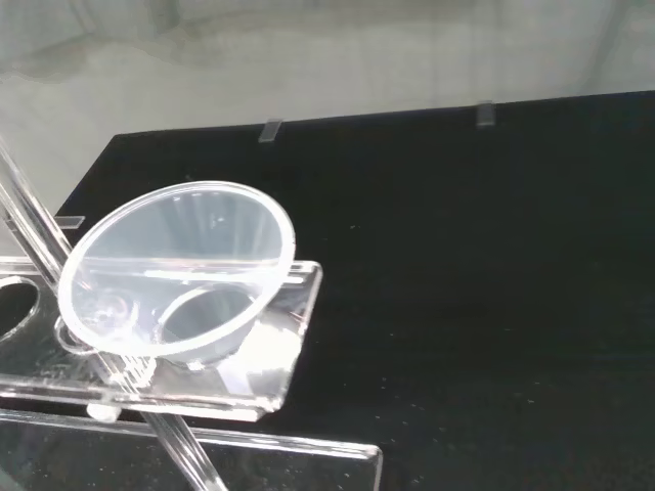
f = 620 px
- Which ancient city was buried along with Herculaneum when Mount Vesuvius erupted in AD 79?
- Pompeii was buried along with Herculaneum in that eruption.
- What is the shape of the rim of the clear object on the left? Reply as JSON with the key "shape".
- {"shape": "round"}
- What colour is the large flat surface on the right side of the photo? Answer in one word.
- Black
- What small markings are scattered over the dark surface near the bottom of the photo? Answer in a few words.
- Small pale specks
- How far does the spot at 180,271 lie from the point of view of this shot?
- 0.280 m.
